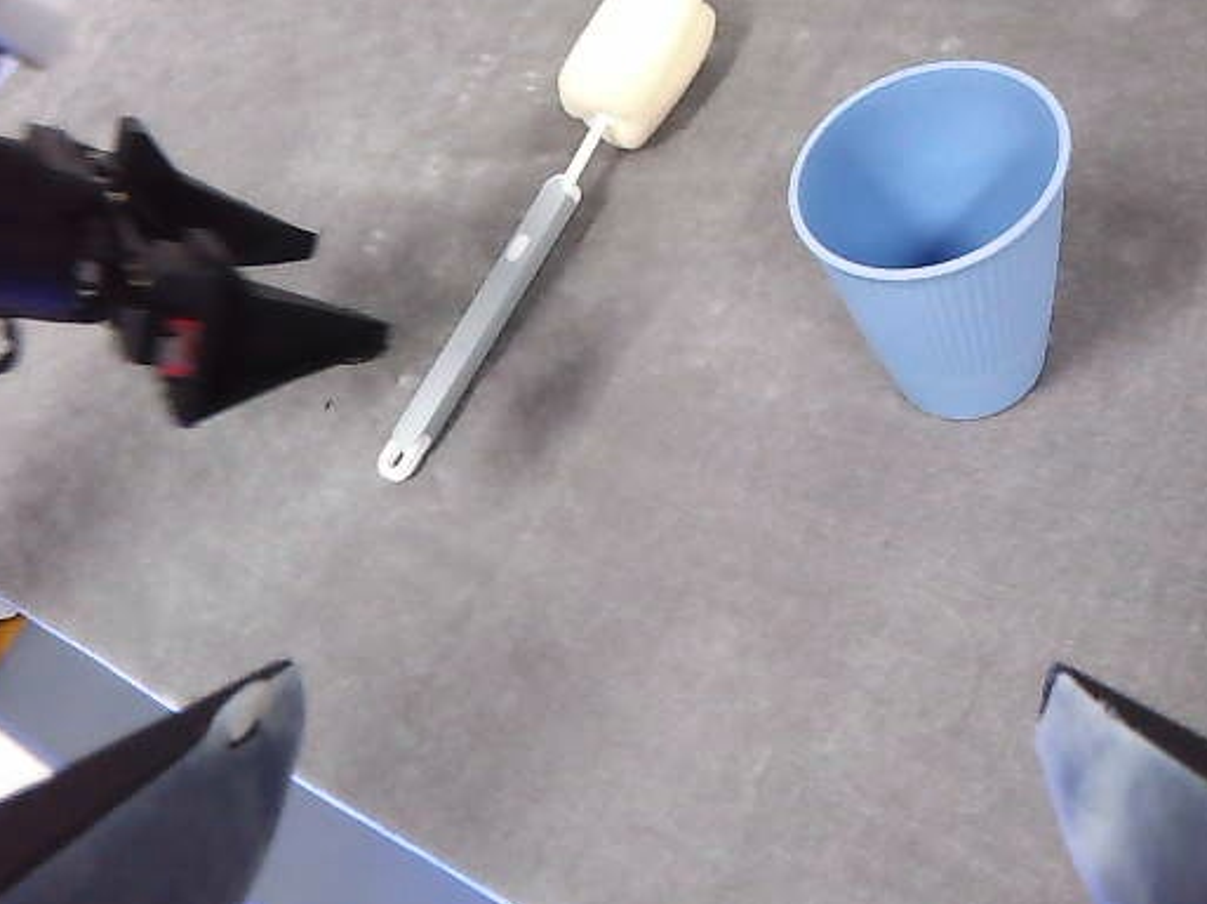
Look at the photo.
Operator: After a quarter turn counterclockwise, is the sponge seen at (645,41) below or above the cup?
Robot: below
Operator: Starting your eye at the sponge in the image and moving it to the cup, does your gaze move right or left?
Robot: right
